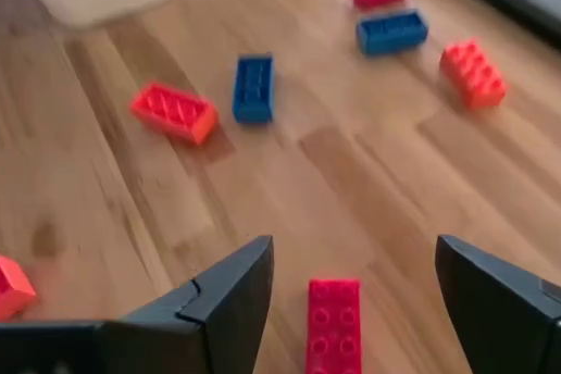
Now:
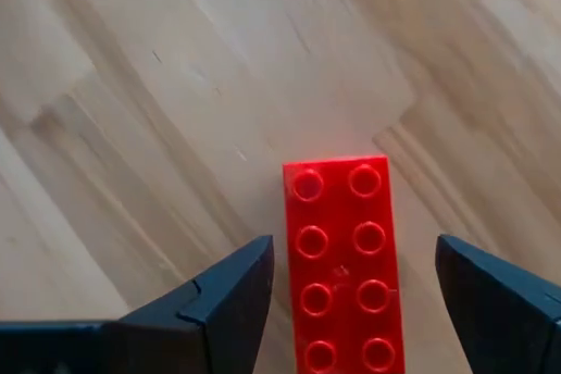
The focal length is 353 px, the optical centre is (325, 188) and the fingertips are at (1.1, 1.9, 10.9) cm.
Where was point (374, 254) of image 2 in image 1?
[350, 325]
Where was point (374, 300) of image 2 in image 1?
[353, 347]
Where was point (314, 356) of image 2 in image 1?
out of view
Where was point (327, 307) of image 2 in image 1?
[325, 351]
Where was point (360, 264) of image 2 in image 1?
[342, 329]
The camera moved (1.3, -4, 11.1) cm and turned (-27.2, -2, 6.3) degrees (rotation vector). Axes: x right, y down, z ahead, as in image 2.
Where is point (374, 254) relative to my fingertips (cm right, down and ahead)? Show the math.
In image 1: (350, 325)
Lens distortion: small
Corrected for the turn = (350, 325) rotated by (27.2, 2, -6.3) degrees = (366, 147)
Disparity in y = 147 − 254 = -107 px
Pixels from centre = 147 − 188 = -41 px
Depth = (focal length × move down − pixels from centre × move ahead) ÷ disparity = (353 × (-4) − (-41) × 11.1) ÷ (-107) = (-1412 − (-455.1)) ÷ (-107) = -956.9 ÷ (-107) = 8.9 cm
Right of the camera = (x − centre x) × depth ÷ focal length = (374 − 325) × 8.9 ÷ 353 = 1.2 cm
Down from the camera = (y − centre y) × depth ÷ focal length = (254 − 188) × 8.9 ÷ 353 = 1.7 cm
Offset = (right, down, depth) − fingertips = (1.2, 1.7, 8.9) − (1.1, 1.9, 10.9) = (0.1, -0.2, -2.0) cm
Would the fingertips close on that exact spot? yes
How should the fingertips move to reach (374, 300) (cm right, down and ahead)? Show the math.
In image 1: (353, 347)
Lens distortion: small
Corrected for the turn = (353, 347) rotated by (27.2, 2, -6.3) degrees = (370, 166)
Disparity in y = 166 − 300 = -134 px
Pixels from centre = 166 − 188 = -22 px
Depth = (focal length × move down − pixels from centre × move ahead) ÷ disparity = (353 × (-4) − (-22) × 11.1) ÷ (-134) = (-1412 − (-244.2)) ÷ (-134) = -1167.8 ÷ (-134) = 8.7 cm
Right of the camera = (x − centre x) × depth ÷ focal length = (374 − 325) × 8.7 ÷ 353 = 1.2 cm
Down from the camera = (y − centre y) × depth ÷ focal length = (300 − 188) × 8.7 ÷ 353 = 2.8 cm
Offset = (right, down, depth) − fingertips = (1.2, 2.8, 8.7) − (1.1, 1.9, 10.9) = (0.1, 0.9, -2.2) cm
Would the fingertips close on that exact spot? yes
